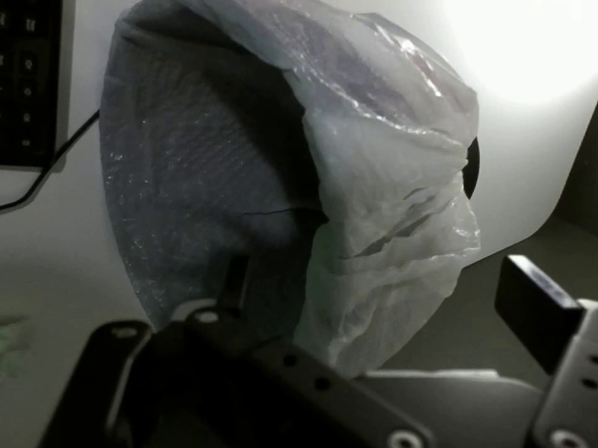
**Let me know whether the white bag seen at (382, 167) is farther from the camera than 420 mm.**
No

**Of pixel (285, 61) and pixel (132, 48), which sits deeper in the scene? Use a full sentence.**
Between pixel (285, 61) and pixel (132, 48), the one lying at greater depth is pixel (132, 48).

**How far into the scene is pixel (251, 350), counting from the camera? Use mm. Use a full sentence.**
The depth at pixel (251, 350) is 95 mm.

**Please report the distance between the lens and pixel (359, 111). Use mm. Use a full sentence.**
Pixel (359, 111) is at a depth of 217 mm.

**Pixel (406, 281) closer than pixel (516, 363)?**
Yes

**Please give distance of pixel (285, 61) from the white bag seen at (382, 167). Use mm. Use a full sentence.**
A straight line from pixel (285, 61) to the white bag seen at (382, 167) would be 69 mm long.

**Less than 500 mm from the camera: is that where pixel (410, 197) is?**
Yes

